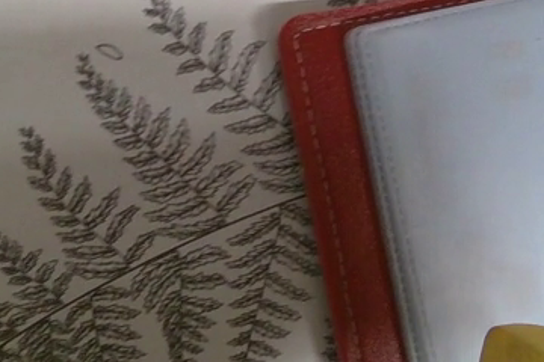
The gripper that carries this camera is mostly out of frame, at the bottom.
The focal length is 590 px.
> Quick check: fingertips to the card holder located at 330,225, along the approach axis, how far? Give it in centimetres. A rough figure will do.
3 centimetres
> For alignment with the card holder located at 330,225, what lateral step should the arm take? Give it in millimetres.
right by 20 millimetres
